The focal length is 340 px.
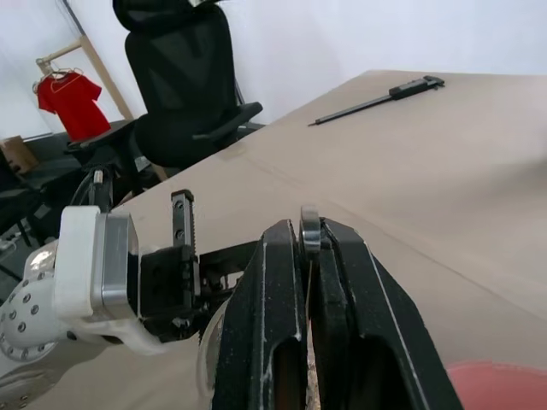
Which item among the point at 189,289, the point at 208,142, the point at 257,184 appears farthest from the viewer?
the point at 208,142

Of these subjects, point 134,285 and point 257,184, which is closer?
point 134,285

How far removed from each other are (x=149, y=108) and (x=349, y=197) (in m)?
0.964

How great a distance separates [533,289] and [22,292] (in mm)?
343

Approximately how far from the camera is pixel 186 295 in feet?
0.580

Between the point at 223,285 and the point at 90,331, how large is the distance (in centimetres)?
7.9

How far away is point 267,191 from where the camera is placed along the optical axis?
473 millimetres

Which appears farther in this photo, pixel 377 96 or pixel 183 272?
pixel 377 96

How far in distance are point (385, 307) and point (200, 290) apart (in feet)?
0.486

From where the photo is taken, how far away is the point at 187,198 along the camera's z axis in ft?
0.736

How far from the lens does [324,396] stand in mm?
64

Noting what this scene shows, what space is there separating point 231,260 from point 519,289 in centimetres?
20.8

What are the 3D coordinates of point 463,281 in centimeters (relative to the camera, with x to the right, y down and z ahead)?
(15.1, 6.0, 26.2)

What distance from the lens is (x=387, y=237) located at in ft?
1.070

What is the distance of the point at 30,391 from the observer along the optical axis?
211 mm

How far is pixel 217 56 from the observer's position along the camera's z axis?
0.983 meters

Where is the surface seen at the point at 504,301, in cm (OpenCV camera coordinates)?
(16.7, 7.0, 23.8)

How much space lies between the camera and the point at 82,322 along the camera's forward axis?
15.1cm

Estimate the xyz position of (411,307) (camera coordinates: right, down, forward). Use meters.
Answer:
(0.027, 0.019, 0.063)

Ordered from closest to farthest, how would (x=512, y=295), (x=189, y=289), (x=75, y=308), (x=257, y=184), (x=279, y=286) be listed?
(x=279, y=286) < (x=75, y=308) < (x=189, y=289) < (x=512, y=295) < (x=257, y=184)

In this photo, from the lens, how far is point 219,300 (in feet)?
0.664

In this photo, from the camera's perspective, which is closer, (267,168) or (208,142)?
(267,168)

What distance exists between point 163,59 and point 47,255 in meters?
0.973
